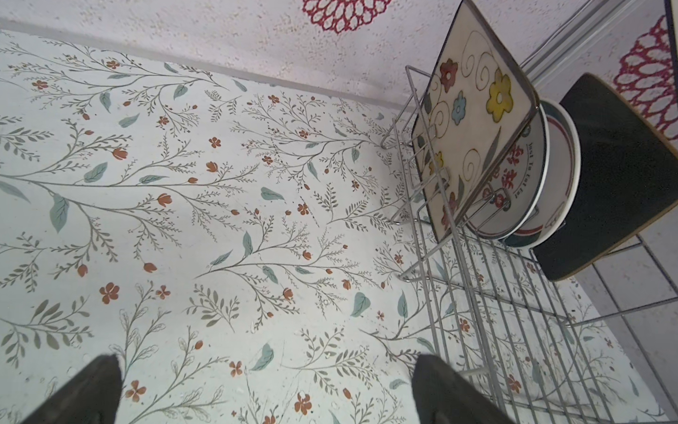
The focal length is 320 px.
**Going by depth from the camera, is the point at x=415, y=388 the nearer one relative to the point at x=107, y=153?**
yes

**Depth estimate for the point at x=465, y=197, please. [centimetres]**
approximately 40.1 cm

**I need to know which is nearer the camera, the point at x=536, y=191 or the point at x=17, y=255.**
the point at x=17, y=255

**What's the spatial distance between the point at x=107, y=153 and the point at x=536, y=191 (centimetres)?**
approximately 48.8 cm

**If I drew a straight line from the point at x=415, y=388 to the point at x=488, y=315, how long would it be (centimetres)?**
approximately 40.6 cm

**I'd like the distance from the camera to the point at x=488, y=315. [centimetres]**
approximately 47.5 cm

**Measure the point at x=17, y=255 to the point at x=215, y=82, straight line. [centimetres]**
approximately 32.9 cm

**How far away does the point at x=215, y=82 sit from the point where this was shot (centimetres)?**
approximately 44.6 cm

